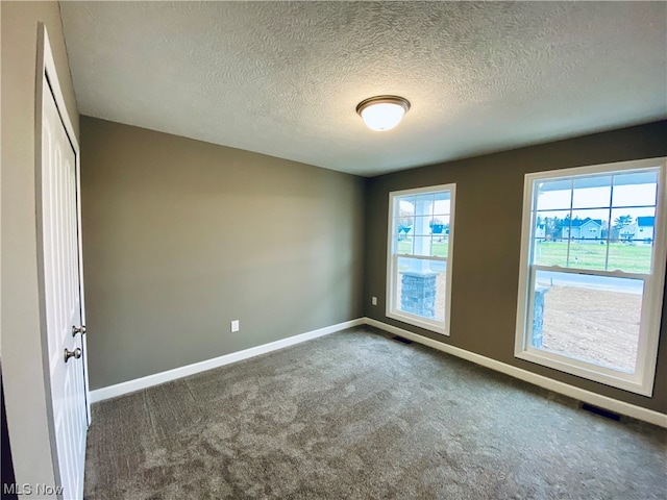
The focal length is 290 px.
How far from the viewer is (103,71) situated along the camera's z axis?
1.69 metres

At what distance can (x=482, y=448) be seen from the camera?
2.01 m

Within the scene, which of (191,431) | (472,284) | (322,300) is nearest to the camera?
(191,431)

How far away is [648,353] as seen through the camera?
7.61 ft

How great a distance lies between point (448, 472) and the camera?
1802mm

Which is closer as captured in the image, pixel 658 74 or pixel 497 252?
pixel 658 74

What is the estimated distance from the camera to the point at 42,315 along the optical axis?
860 mm

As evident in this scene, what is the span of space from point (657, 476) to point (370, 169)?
145 inches

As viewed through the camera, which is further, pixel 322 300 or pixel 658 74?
pixel 322 300

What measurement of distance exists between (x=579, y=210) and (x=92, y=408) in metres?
4.51

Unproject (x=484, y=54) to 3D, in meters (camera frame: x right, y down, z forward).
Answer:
(0.77, -1.00, 1.49)

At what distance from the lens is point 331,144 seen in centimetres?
295

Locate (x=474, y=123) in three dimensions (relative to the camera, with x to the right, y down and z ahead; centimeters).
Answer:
(114, -102, 234)

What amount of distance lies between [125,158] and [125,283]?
1.07 metres

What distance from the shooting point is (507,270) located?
3.07 metres

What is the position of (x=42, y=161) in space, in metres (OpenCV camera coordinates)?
(-0.89, -0.27, 0.88)

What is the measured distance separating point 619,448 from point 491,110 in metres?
2.55

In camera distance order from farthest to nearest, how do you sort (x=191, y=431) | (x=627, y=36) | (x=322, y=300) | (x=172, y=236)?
(x=322, y=300)
(x=172, y=236)
(x=191, y=431)
(x=627, y=36)

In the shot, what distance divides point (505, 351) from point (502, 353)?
43 mm

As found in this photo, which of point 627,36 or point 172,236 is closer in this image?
point 627,36

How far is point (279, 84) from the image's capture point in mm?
1812

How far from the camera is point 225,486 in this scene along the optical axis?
1673 mm

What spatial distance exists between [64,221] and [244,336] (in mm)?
2175
